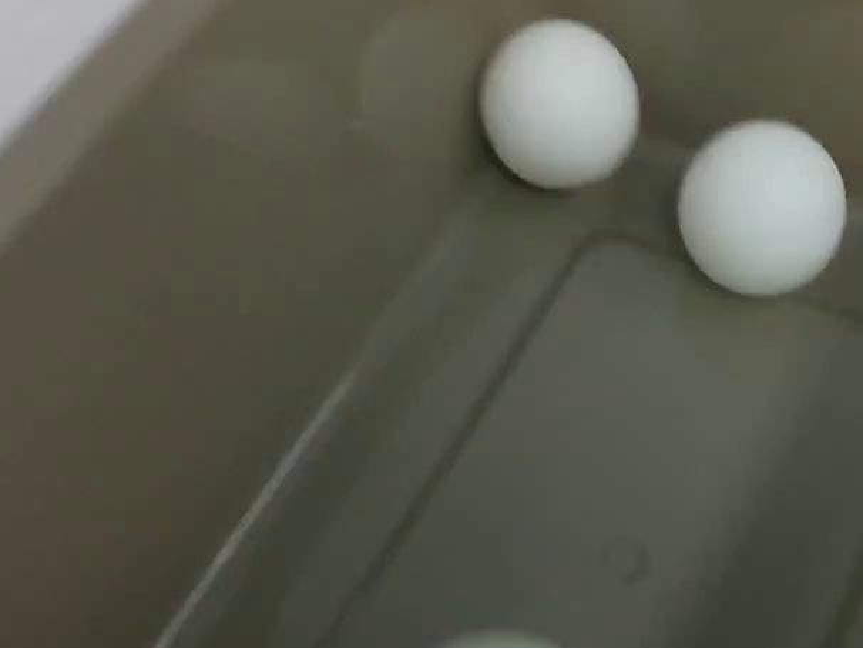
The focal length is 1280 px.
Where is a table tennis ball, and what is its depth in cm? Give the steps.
Position in the image: (758, 185)
Endpoints: (761, 121), (761, 295)
Apparent size = 295 − 121 = 174 px
Physical size ≈ 3.9 cm
Depth = focal length × physical size / apparent size = 1280 × 3.9 / 174 = 28.7 cm
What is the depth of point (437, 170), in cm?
32.5
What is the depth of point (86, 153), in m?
0.22
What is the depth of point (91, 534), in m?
0.26
